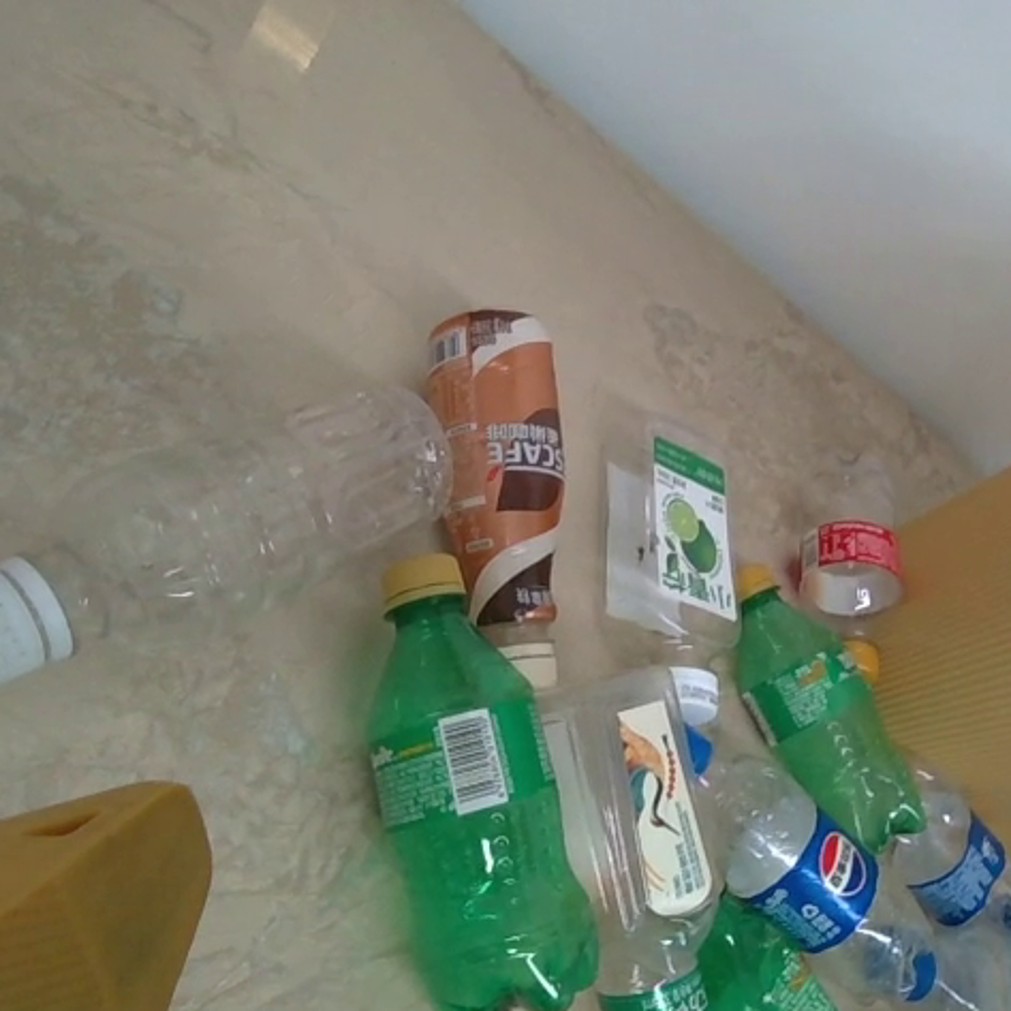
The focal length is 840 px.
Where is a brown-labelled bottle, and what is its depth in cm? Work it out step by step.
Position in the image: (499, 460)
Edge pixels: (483, 311), (528, 672)
Apparent size = √((528 - 483)² + (672 - 311)²) = 364 px
Real size ≈ 15.4 cm
Distance from the camera = focal length × real size / apparent size = 840 × 15.4 / 364 = 35.5 cm
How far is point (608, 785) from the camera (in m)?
0.30
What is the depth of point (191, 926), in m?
0.09
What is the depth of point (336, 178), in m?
0.42
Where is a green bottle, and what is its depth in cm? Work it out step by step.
Position in the image: (467, 823)
Edge pixels: (380, 812), (550, 770)
Apparent size = √((550 - 380)² + (812 - 770)²) = 175 px
Real size ≈ 5.8 cm
Distance from the camera = focal length × real size / apparent size = 840 × 5.8 / 175 = 27.8 cm
